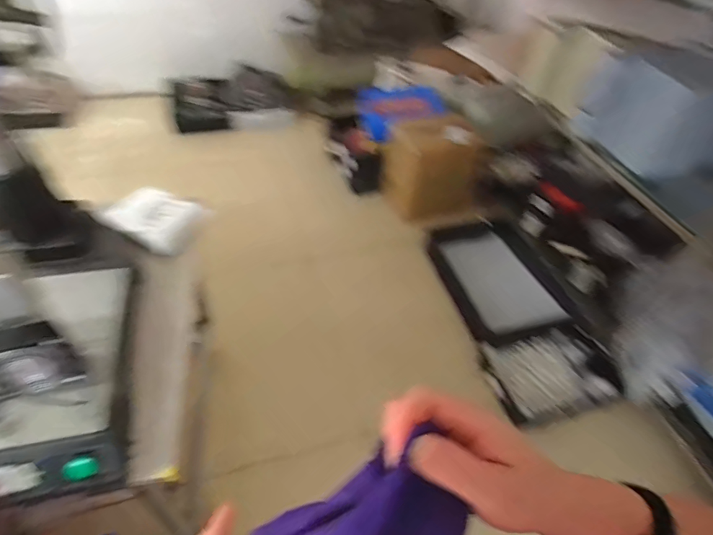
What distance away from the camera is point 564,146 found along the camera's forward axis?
7.248 ft

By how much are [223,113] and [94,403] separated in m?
2.152

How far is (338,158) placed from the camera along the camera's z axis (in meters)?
2.261

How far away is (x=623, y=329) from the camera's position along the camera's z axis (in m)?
1.620

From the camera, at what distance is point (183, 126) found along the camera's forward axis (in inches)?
100.59

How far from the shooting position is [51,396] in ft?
2.271

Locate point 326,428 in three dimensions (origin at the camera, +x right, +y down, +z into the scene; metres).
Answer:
(-0.093, 0.506, 1.415)

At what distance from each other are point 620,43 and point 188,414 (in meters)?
1.947

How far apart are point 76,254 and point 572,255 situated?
67.60 inches

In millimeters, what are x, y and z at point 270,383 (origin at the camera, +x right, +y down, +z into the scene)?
(-271, 367, 1422)

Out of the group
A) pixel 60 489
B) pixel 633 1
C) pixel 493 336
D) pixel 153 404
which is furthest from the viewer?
pixel 633 1

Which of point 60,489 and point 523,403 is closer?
point 60,489

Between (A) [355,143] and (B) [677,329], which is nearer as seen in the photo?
(B) [677,329]

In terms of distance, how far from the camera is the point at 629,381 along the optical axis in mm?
1568

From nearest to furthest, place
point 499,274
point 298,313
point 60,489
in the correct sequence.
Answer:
point 60,489 < point 298,313 < point 499,274

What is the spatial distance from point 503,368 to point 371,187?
3.669 feet

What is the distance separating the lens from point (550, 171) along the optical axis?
2140 millimetres

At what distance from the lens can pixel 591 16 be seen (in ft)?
6.742

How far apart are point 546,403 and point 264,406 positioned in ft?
3.158

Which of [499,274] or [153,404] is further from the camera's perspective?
[499,274]

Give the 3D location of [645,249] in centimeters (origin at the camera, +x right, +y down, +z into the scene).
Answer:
(144.3, -9.2, 224.3)

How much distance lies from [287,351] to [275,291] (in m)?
0.193

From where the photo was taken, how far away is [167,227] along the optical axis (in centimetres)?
105.5
